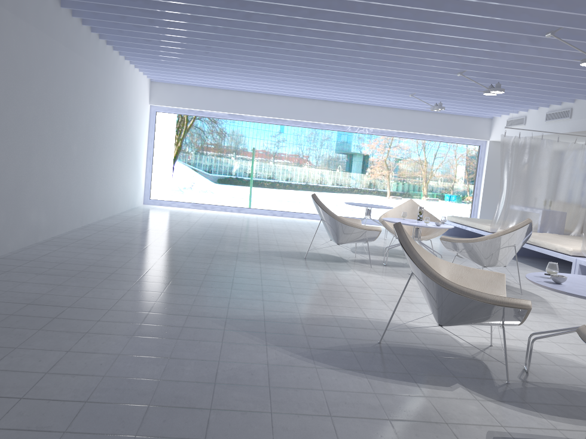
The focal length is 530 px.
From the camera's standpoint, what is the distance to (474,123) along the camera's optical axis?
1101 cm

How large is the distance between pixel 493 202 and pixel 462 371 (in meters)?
9.02

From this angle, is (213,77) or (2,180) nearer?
(2,180)

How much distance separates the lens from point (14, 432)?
1864 mm

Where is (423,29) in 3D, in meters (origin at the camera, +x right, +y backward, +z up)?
(1.27, -5.16, 1.85)

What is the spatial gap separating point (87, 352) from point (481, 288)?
7.79 ft

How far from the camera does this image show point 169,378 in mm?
2437

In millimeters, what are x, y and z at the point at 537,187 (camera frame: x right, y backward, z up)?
(3846, -8346, 499)

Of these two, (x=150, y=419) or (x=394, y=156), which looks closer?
(x=150, y=419)

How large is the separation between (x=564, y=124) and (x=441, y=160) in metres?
4.48

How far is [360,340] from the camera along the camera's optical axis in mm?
3278

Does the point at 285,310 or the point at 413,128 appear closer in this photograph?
the point at 285,310

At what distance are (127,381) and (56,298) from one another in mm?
1448

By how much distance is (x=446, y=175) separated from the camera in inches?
507

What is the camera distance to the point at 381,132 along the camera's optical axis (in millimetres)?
11022

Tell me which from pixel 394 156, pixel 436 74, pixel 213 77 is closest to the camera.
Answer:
pixel 436 74

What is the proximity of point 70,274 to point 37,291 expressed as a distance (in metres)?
0.58

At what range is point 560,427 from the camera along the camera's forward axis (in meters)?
2.33

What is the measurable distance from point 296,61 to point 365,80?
5.14ft

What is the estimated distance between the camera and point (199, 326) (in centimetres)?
325

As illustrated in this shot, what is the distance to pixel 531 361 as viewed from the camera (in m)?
3.20

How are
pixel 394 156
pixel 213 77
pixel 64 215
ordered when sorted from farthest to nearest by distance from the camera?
1. pixel 394 156
2. pixel 213 77
3. pixel 64 215

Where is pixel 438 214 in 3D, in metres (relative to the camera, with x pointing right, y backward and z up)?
(3.55, -12.98, 0.12)
